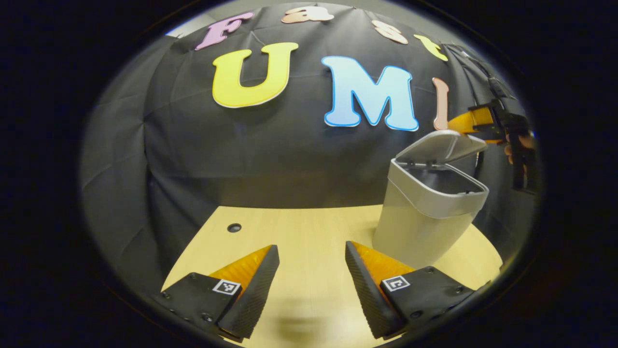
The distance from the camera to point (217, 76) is 0.367 m.
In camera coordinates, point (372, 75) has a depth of 0.416 m.
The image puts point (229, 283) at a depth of 0.063 m.
